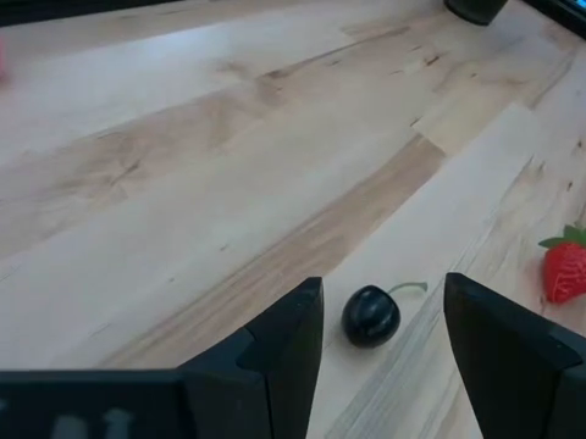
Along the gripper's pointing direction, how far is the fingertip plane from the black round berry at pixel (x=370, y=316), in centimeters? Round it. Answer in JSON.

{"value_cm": 5}

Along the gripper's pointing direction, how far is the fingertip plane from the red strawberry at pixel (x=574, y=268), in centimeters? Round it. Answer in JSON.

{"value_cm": 10}

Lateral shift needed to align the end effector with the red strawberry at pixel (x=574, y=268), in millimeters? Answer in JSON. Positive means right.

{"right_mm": 119}

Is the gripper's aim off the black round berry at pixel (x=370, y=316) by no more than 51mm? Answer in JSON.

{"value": true}

